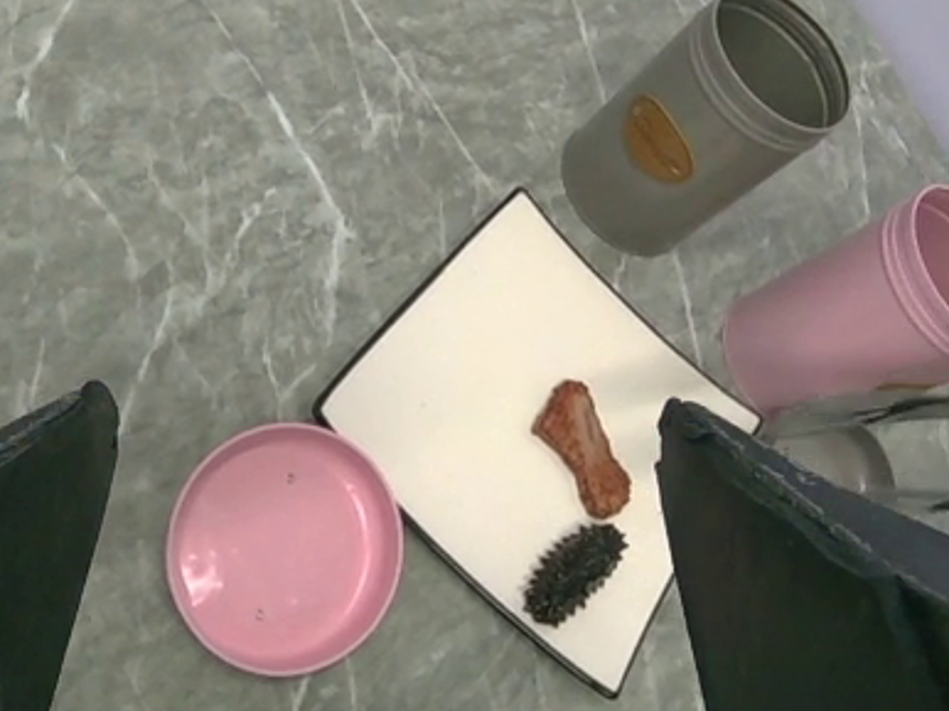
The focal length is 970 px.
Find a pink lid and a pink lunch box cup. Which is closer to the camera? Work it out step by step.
Pink lid: at (283, 547), depth: about 45.8 cm
Pink lunch box cup: at (881, 301), depth: about 55.3 cm
Comparison: 45.8 < 55.3
Answer: pink lid
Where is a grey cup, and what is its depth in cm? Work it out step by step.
Pixel: (709, 116)
Opposite edges: (591, 227), (818, 23)
Size in the image = sqrt((818 - 591)^2 + (227 - 23)^2) = 305 px
Physical size: about 18.5 cm
Depth = focal length * physical size / size in the image = 970 * 18.5 / 305 = 58.8 cm
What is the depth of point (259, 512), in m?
0.457
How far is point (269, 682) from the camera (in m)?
0.440
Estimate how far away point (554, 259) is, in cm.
59.9
